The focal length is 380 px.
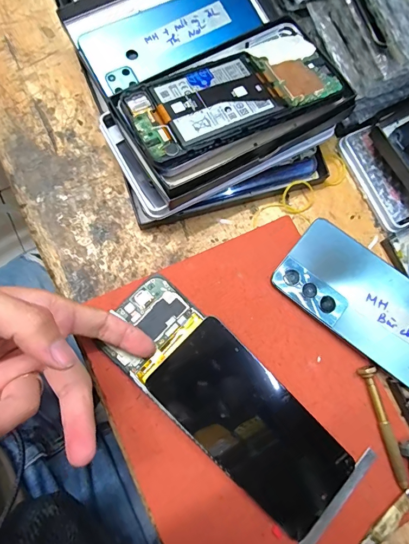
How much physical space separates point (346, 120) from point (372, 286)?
156 mm

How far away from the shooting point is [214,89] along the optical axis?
0.921 feet

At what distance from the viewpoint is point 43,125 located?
0.332m

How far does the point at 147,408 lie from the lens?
287 millimetres

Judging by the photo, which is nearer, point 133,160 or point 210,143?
point 210,143

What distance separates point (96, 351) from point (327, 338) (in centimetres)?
18.8

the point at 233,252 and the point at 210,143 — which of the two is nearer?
the point at 210,143

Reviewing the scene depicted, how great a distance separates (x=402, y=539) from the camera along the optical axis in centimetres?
28.8

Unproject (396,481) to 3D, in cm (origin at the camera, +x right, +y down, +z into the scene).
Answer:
(14.6, 15.9, 28.9)

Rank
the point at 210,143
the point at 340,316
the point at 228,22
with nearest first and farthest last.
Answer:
the point at 210,143, the point at 340,316, the point at 228,22

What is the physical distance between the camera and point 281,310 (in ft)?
1.032

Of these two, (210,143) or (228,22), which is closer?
(210,143)

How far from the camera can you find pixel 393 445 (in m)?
0.292

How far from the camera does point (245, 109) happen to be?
27.6 cm

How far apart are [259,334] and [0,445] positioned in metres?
0.283

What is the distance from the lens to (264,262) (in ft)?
1.048

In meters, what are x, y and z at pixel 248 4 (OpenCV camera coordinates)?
(0.041, -0.251, 0.345)

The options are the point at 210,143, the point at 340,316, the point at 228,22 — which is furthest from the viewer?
the point at 228,22

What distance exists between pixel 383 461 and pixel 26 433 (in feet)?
1.147

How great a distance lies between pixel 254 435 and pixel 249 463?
0.068 m

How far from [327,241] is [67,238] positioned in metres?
0.219

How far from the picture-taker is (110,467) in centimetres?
44.6

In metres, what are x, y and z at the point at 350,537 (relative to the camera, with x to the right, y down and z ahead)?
(0.108, 0.195, 0.281)
